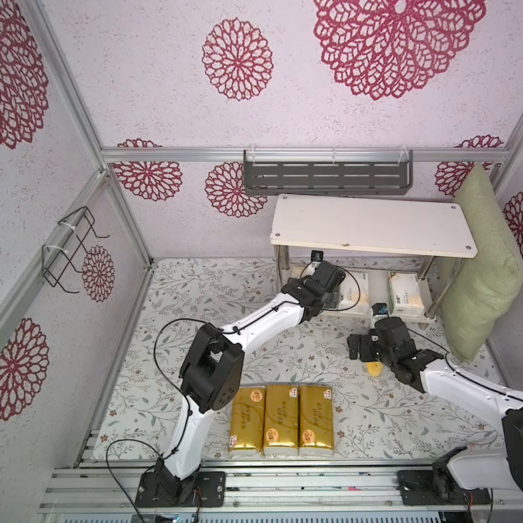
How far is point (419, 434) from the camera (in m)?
0.84
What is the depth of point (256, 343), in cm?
58.0
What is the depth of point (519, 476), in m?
0.46
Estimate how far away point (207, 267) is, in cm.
121.8
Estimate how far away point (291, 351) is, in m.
0.99
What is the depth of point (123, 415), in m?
0.87
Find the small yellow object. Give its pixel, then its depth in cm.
(375, 369), 92.9 cm
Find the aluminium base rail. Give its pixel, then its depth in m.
(311, 480), 0.785 m
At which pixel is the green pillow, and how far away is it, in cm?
(480, 287), 77.5 cm
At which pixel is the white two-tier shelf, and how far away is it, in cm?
(406, 227), 83.8 cm
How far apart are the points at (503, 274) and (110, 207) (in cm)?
111.4
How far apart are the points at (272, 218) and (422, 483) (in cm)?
73.9
